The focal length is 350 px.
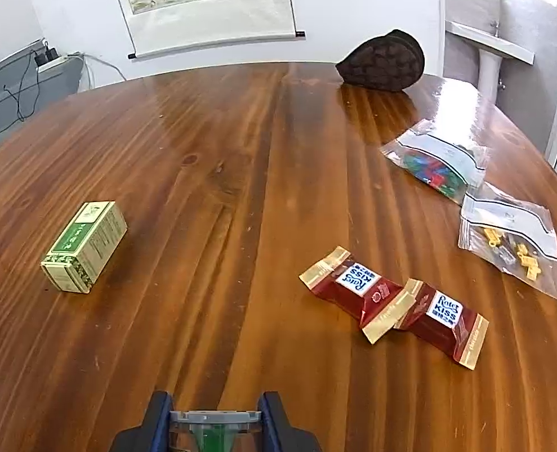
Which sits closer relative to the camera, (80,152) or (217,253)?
(217,253)

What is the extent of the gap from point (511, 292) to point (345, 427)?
15.8cm

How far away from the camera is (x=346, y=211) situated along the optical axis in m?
0.269

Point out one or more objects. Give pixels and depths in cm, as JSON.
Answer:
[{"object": "dark pouch", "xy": [382, 59], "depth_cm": 45.8}, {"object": "glossy wooden table", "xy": [215, 209], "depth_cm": 27.8}, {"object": "green box", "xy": [84, 245], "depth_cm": 21.3}]

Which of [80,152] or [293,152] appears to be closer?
[293,152]

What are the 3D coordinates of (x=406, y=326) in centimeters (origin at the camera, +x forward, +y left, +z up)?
(17.7, -7.2, -5.1)

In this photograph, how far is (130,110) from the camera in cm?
51.7

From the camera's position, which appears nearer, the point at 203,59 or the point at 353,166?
the point at 353,166

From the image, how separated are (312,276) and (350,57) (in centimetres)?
41.0

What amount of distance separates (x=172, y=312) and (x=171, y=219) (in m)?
0.096

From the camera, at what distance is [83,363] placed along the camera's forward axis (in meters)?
0.171

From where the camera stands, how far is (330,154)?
340 millimetres

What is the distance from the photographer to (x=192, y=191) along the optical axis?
0.992 feet

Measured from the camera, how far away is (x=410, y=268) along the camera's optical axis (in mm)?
223

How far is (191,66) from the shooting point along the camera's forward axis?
147.4 cm

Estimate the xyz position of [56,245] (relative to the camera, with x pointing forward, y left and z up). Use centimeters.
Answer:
(21.6, 16.0, -0.7)

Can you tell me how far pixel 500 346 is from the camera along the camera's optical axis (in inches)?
6.85

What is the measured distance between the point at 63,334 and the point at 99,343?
0.106ft
